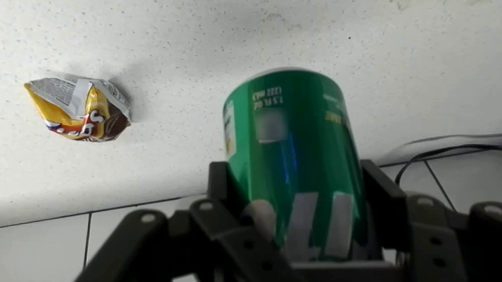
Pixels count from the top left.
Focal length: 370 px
The glossy green can seen at (296, 120) is the goal; which way does the crumpled yellow-and-brown foil wrapper seen at (84, 110) move relative to the camera: farther or closer?
Answer: Closer.
Is the crumpled yellow-and-brown foil wrapper seen at (84, 110) narrow enough to fit between gripper fingers that open to 20 centimeters?
Answer: Yes.
Getting the crumpled yellow-and-brown foil wrapper seen at (84, 110) to the glossy green can seen at (296, 120) means moving it which way on screen, right or left?
Answer: Right.
